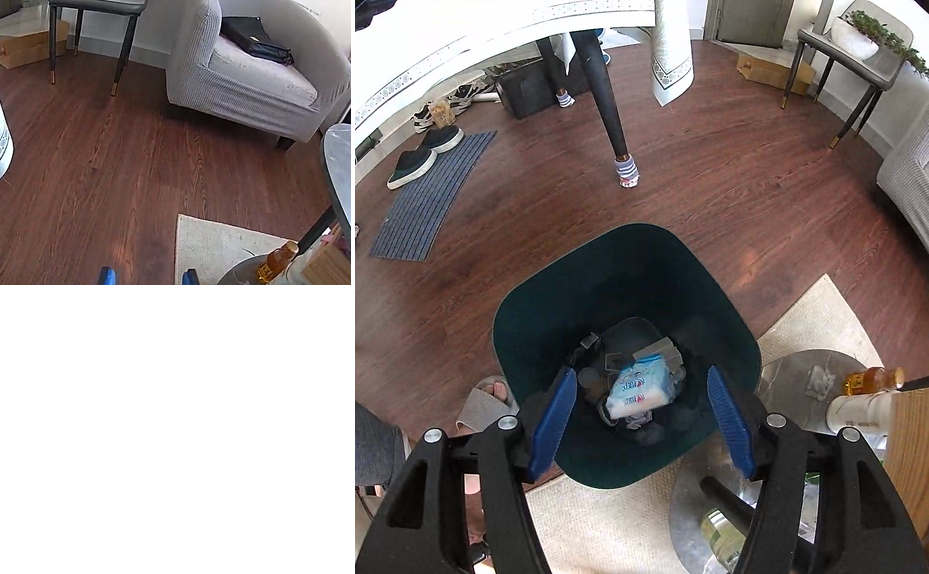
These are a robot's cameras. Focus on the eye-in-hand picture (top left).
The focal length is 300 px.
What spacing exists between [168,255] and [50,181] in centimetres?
41.3

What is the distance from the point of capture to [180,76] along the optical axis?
1121mm

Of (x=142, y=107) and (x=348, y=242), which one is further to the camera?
(x=142, y=107)

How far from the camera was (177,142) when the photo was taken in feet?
3.802

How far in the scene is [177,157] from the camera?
1082 millimetres

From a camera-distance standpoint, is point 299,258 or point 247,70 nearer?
point 299,258

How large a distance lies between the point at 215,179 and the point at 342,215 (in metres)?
0.817

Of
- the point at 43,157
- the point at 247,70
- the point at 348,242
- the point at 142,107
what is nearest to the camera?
the point at 348,242

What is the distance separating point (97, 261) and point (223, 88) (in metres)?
0.764

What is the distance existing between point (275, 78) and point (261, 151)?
362mm

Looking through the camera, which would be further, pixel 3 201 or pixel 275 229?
pixel 275 229

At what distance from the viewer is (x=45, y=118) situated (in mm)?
1059

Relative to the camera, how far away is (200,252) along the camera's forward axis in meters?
0.776

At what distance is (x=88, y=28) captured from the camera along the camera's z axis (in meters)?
1.582

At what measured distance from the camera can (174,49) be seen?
1226 mm

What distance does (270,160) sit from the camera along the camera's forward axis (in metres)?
1.272

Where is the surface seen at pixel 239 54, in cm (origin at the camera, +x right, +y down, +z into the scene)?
(25.6, -35.9, 113.0)

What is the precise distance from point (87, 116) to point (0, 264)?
693mm

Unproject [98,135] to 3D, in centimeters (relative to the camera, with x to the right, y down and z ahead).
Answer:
(-27.8, -2.9, 106.0)

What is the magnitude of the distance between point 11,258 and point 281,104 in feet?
3.516

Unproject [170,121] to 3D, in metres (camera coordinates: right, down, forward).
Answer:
(-0.021, -0.089, 1.265)

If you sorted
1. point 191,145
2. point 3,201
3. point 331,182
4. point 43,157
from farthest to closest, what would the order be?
point 191,145
point 43,157
point 3,201
point 331,182

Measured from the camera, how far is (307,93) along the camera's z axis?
44.13 inches
